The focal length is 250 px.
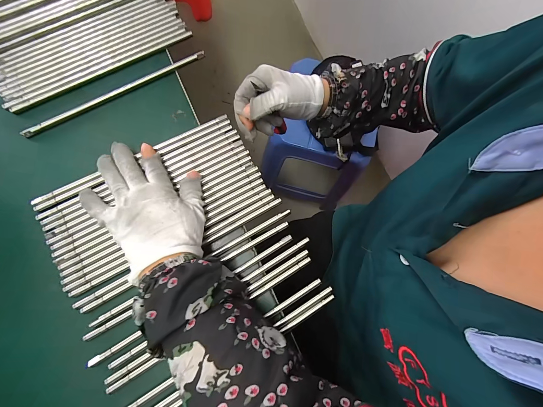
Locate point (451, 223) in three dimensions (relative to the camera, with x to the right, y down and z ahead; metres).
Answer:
(0.127, 0.014, 0.176)

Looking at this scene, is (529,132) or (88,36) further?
(88,36)

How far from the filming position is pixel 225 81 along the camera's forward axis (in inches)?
46.28

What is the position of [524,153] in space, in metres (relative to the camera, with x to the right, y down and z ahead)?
(0.148, -0.029, 0.146)

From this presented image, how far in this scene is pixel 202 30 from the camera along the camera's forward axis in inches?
45.47

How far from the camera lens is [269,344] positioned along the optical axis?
210 mm

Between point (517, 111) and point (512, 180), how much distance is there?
0.068 m

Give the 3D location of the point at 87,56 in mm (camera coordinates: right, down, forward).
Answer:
(-241, -193, 327)

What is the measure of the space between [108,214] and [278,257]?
189 millimetres

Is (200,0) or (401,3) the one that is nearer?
(401,3)

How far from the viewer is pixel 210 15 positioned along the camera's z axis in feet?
3.771

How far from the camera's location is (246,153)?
0.309m

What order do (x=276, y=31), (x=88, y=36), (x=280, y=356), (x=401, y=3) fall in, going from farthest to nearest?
(x=276, y=31), (x=401, y=3), (x=88, y=36), (x=280, y=356)

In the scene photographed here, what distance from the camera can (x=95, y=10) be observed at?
33.3 cm

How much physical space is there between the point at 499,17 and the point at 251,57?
96.9cm

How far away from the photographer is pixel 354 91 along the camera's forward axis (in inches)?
11.69

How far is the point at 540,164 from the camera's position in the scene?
5.65 inches

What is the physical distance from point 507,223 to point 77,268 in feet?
1.261

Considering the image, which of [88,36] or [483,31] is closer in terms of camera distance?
[88,36]

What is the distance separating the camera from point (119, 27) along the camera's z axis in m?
0.337

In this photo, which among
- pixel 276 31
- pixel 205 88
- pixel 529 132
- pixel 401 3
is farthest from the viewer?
pixel 276 31

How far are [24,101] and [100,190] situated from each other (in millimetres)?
156

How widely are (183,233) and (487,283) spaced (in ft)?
0.788
